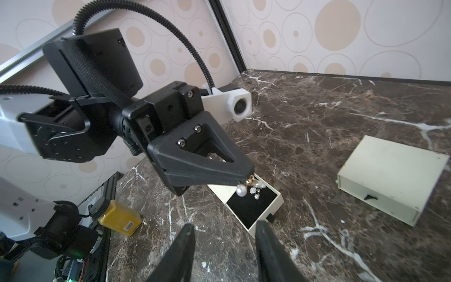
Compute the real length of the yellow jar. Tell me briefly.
108 mm, roughly.
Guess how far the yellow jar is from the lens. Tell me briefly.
Approximately 360 mm.
